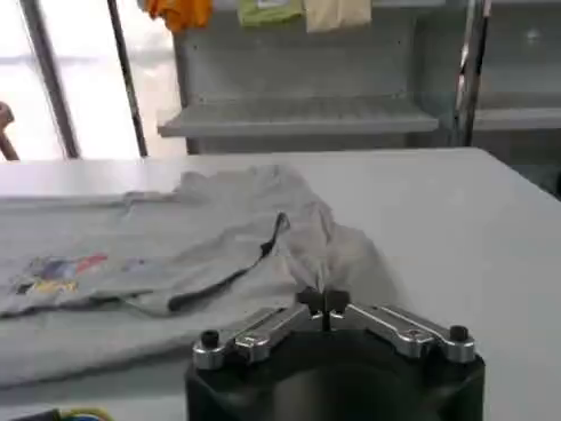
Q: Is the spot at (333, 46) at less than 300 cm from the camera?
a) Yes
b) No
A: a
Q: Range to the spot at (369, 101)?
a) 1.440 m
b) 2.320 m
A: a
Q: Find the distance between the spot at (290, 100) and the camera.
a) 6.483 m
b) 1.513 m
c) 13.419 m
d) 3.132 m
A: b
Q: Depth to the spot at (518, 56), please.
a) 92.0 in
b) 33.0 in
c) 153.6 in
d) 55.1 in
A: d
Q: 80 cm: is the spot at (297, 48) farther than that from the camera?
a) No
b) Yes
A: b
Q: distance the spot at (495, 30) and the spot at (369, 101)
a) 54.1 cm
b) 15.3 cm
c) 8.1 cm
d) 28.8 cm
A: a
